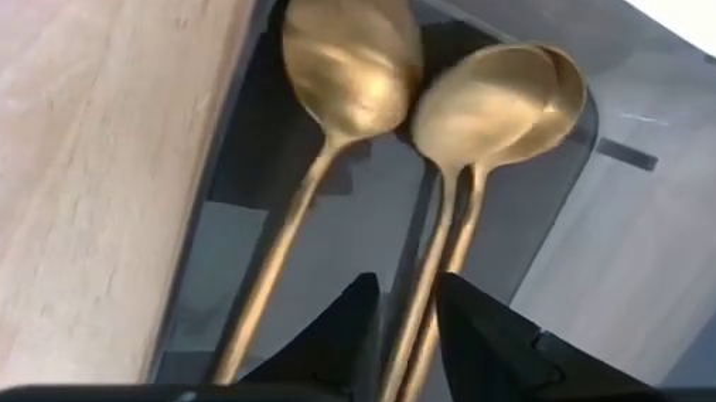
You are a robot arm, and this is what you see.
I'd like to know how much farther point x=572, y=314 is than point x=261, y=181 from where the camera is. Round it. around 7cm
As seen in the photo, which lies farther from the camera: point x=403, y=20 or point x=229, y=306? point x=229, y=306
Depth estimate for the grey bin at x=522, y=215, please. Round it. around 17cm
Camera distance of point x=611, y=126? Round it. around 17cm
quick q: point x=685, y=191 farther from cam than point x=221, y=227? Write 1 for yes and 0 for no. 1
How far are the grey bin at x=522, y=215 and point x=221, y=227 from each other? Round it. around 11cm
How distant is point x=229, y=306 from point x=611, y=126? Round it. around 15cm
